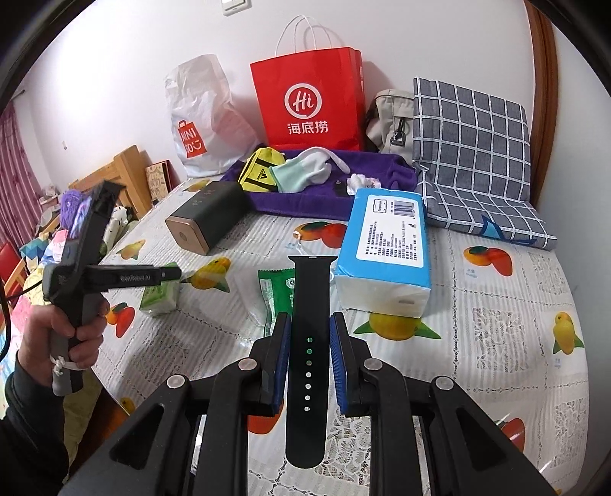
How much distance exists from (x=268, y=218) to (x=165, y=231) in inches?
9.21

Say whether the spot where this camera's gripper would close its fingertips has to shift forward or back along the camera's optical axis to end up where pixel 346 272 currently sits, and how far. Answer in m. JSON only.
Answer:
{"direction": "forward", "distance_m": 0.078}

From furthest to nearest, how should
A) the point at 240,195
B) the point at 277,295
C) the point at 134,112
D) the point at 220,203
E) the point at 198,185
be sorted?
the point at 134,112 → the point at 198,185 → the point at 240,195 → the point at 220,203 → the point at 277,295

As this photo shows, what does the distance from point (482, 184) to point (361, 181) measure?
247 mm

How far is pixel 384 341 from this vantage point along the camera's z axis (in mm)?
210

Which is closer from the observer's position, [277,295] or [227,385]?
[227,385]

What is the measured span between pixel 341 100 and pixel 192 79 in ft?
1.117

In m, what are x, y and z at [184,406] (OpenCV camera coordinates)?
(-0.039, 0.046, 0.055)

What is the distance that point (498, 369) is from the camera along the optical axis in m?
0.159

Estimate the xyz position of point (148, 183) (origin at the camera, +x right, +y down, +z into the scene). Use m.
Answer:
(-0.743, -0.353, 0.857)

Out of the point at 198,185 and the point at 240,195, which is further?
the point at 198,185

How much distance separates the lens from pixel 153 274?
20.2 cm

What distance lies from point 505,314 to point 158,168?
1150mm

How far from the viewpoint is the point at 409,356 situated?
19.4 centimetres

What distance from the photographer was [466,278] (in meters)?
0.245

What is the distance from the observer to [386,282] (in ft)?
0.643

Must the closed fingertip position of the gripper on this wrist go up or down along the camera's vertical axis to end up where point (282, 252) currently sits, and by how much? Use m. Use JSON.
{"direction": "up", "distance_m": 0.047}

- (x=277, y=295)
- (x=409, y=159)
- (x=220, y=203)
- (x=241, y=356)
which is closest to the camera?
(x=241, y=356)

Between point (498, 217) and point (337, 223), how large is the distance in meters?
0.267

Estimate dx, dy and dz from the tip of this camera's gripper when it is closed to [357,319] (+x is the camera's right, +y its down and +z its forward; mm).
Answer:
(47, 24, 105)

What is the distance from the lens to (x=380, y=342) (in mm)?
211

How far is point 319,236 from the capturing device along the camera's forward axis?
1.103 ft

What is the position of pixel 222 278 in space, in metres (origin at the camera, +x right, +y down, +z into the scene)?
(-0.117, 0.025, 0.301)

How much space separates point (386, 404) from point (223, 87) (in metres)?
0.613

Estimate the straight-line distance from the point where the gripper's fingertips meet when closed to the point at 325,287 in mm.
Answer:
22

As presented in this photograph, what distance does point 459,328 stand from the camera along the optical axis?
0.204 m

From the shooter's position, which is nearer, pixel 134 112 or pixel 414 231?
pixel 414 231
